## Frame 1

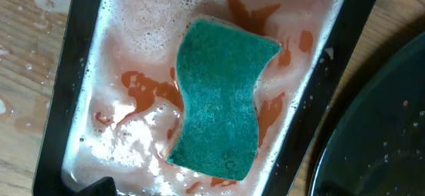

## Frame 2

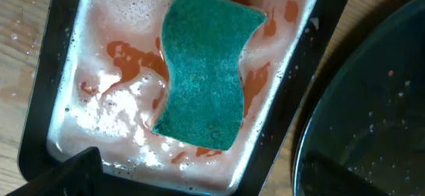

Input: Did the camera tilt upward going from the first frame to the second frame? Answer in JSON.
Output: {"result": "no"}
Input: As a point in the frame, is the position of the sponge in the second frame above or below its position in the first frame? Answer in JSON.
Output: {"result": "above"}
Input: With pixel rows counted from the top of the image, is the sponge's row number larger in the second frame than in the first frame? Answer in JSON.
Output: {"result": "no"}
